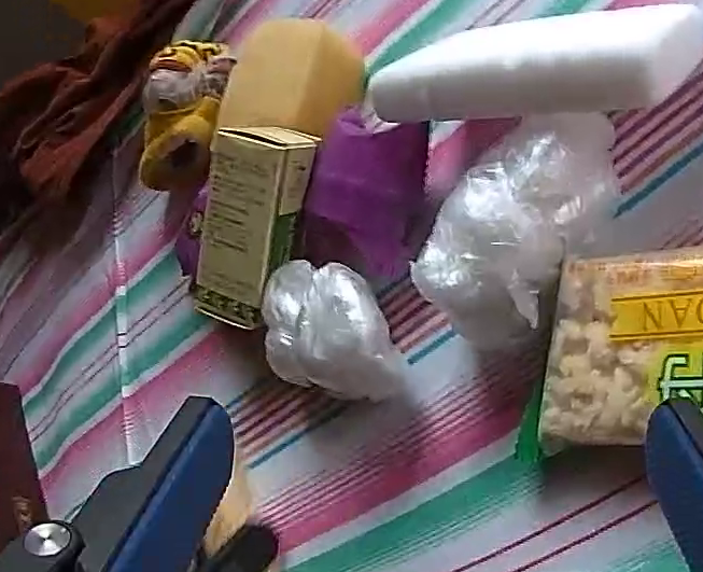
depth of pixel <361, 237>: 222 millimetres
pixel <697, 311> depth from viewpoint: 141 millimetres
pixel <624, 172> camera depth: 187 millimetres
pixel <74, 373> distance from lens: 394 millimetres
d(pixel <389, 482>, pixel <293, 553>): 54 millimetres
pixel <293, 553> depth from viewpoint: 236 millimetres
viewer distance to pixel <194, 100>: 316 millimetres
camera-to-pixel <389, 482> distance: 216 millimetres
